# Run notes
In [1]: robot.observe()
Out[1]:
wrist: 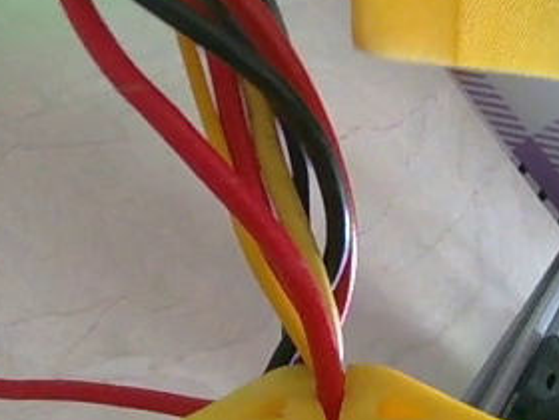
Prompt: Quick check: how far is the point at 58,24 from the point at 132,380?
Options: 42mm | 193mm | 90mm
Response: 193mm

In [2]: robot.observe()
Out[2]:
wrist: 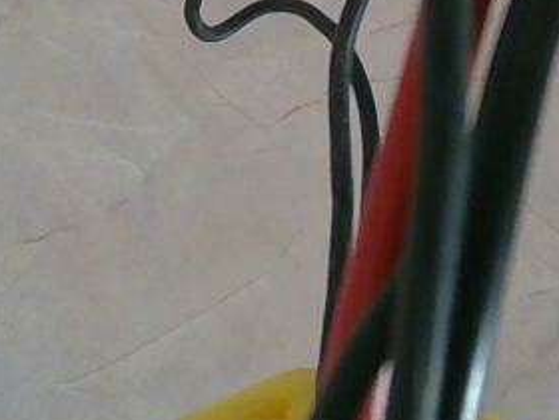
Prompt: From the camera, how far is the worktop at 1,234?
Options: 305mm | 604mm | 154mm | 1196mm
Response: 305mm

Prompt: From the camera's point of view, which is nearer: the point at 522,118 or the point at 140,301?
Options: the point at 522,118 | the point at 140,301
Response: the point at 522,118

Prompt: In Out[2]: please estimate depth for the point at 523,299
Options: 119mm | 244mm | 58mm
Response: 244mm

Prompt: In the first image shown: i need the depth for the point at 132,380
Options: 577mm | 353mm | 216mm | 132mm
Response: 353mm

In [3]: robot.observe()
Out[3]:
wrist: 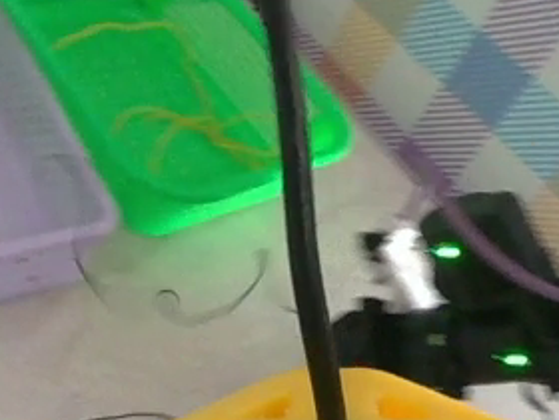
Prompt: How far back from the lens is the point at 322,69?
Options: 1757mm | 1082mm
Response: 1082mm

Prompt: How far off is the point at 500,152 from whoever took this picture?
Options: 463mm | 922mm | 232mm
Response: 922mm

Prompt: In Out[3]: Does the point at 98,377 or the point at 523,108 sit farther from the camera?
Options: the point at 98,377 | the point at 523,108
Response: the point at 523,108

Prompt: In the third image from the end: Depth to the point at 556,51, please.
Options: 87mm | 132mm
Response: 132mm

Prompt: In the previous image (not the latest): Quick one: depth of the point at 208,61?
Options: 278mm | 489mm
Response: 278mm

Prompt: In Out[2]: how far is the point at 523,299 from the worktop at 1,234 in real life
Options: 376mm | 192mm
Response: 192mm

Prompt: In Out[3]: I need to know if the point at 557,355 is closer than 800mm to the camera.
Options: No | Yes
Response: Yes

